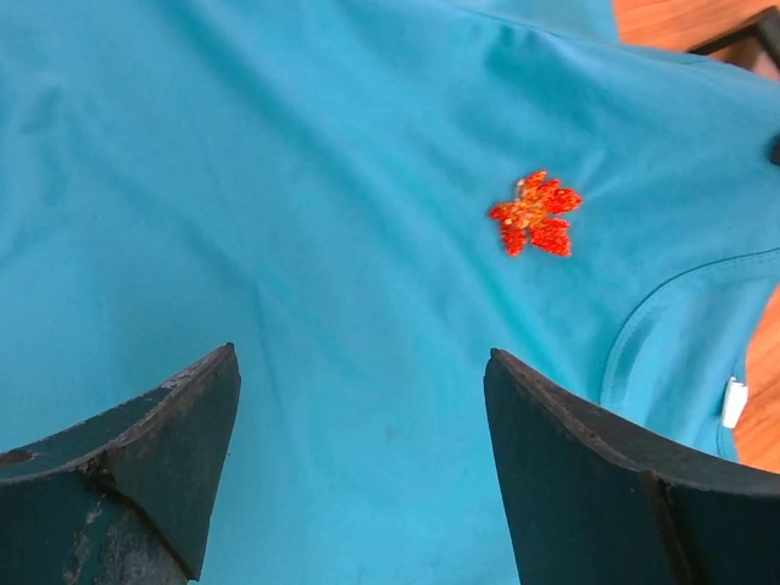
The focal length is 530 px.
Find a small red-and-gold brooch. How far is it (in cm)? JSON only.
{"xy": [545, 200], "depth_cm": 30.6}
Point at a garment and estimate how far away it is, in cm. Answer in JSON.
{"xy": [157, 179], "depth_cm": 23.9}
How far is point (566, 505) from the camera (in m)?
0.091
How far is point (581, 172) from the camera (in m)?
0.303
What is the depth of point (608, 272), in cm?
31.3
